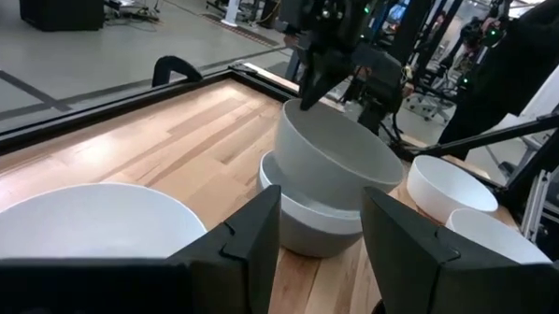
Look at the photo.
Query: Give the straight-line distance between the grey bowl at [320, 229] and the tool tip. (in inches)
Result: 8.5 in
